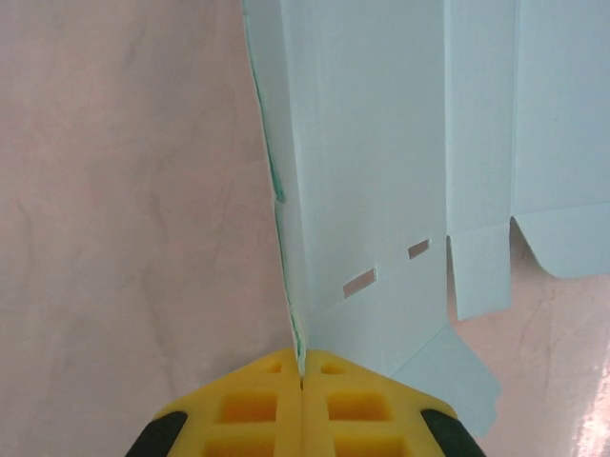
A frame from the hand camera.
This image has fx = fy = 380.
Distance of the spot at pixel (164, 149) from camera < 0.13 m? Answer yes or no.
No

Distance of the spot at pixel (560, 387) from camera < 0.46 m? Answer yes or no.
Yes

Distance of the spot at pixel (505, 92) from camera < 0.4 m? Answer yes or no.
Yes

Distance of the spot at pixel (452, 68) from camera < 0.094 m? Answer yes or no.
No

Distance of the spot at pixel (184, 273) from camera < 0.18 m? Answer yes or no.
No

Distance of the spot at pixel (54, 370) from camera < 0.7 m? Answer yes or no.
Yes

